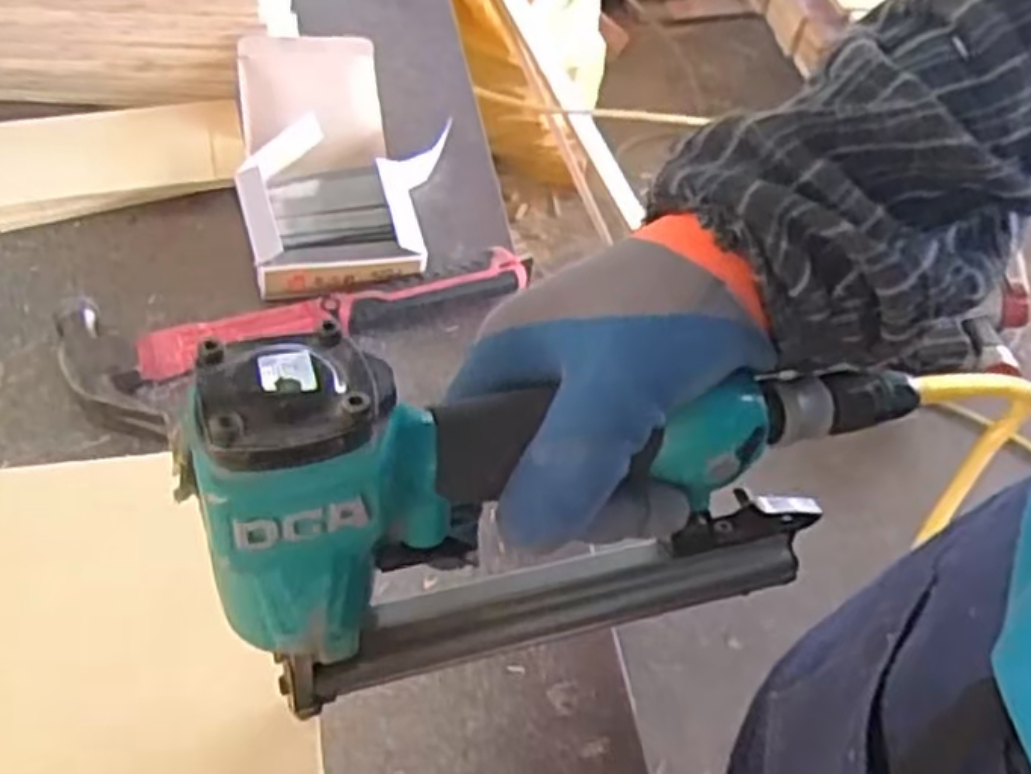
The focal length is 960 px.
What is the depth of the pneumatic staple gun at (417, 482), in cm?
33.5
